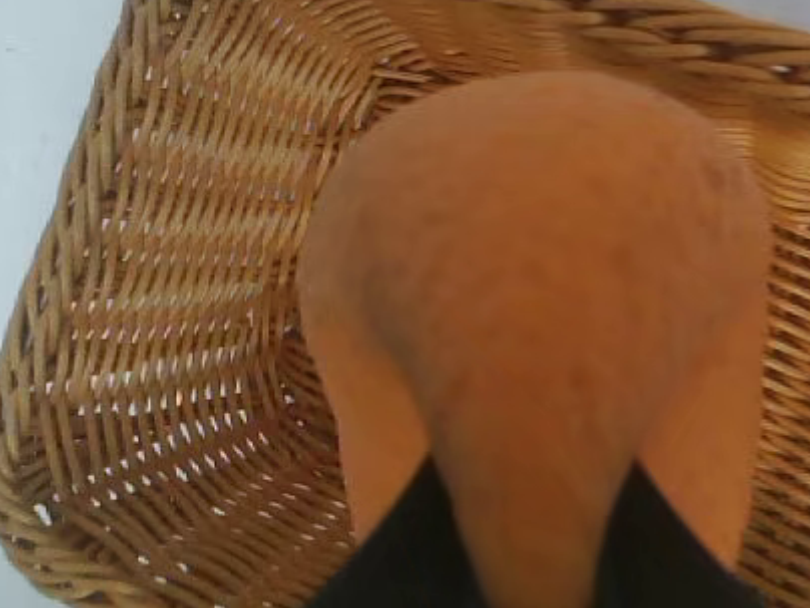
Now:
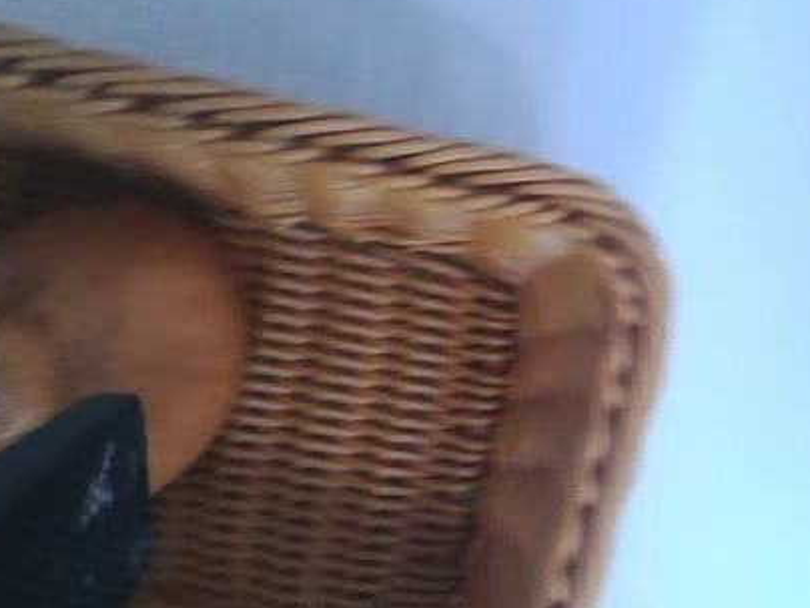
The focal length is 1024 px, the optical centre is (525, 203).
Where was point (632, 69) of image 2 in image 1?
out of view
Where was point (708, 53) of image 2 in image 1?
out of view
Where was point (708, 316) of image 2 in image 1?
out of view
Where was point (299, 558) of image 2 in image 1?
out of view
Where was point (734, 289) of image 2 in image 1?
out of view
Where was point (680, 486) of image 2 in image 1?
out of view
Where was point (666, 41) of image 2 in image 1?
out of view
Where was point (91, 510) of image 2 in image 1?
on the gripper
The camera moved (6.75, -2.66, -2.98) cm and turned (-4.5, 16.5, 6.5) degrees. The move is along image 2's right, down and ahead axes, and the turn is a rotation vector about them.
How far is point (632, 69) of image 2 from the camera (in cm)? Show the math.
Match in image 1: out of view, so can't triangulate
Estimated depth ≈ 32.3 cm
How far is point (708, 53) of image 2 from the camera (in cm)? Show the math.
Match in image 1: out of view, so can't triangulate
Estimated depth ≈ 32.4 cm
